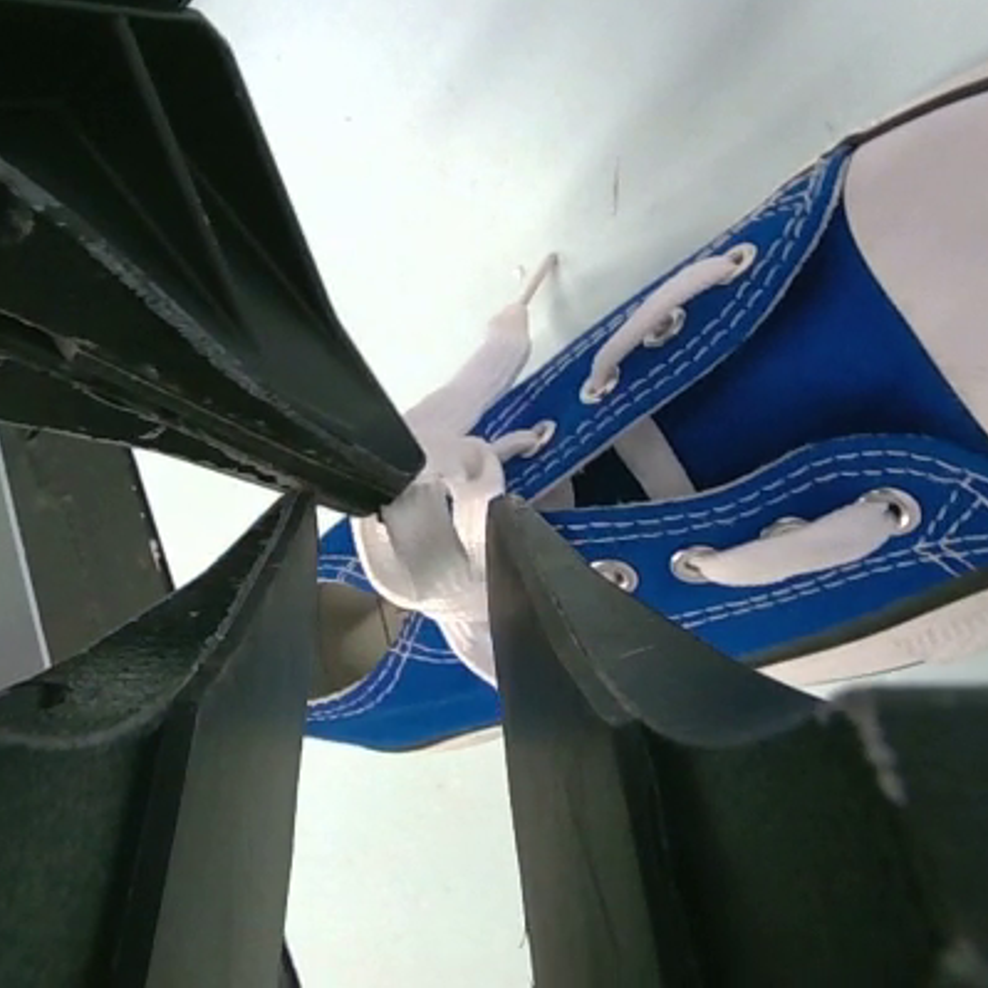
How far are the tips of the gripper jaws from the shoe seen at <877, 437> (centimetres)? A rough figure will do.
8 cm
